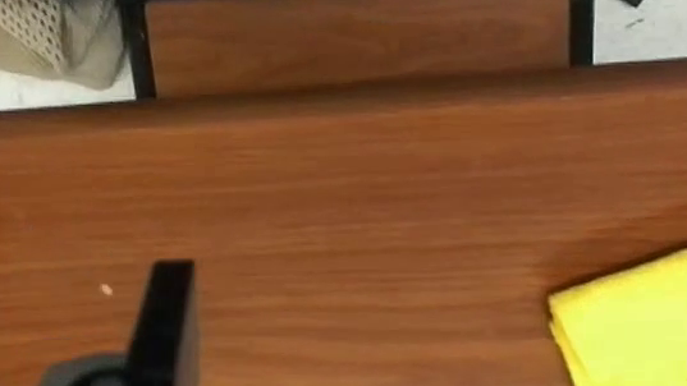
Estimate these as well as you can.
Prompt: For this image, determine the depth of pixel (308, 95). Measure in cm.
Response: 39.9 cm

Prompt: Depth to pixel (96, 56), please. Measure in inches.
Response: 43.8 in

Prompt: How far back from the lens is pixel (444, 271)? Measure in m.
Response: 0.399 m

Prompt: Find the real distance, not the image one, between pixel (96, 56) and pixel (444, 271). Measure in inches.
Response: 32.0 in

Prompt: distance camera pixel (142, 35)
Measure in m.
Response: 1.031 m

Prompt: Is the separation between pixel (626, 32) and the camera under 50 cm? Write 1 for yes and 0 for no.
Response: 0

